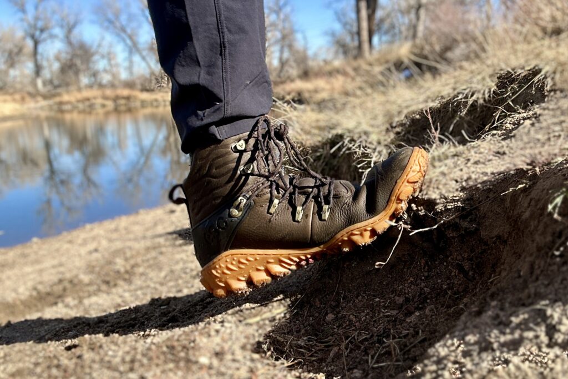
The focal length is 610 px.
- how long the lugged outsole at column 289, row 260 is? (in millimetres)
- 279 millimetres.
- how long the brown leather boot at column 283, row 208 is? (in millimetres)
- 276 millimetres.
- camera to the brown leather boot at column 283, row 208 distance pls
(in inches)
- 28.6 inches.
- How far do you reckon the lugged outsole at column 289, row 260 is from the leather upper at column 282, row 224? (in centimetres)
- 4.4 centimetres.
